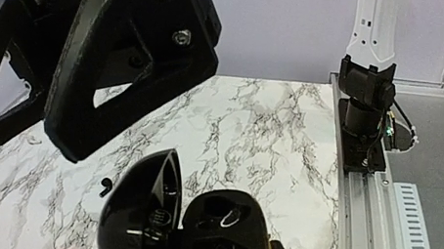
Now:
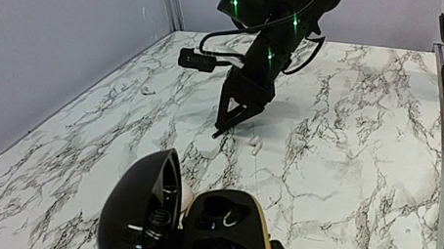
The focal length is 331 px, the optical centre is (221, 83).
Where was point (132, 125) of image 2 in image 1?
[20, 182]
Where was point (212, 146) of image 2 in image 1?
[100, 207]
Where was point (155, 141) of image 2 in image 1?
[44, 201]
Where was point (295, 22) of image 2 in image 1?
moved
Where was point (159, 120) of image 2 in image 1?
[46, 176]
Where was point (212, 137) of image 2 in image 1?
[100, 196]
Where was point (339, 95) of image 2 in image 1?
[230, 140]
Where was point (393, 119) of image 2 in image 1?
[287, 166]
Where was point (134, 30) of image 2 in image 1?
hidden
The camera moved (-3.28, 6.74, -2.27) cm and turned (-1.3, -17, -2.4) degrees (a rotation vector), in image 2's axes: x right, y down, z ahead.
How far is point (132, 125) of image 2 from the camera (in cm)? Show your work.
Match in image 1: (20, 182)
Lens distortion: too large to triangulate
Depth ≈ 56.8 cm
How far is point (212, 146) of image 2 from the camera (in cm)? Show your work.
Match in image 1: (100, 207)
Lens distortion: too large to triangulate
Depth ≈ 48.6 cm
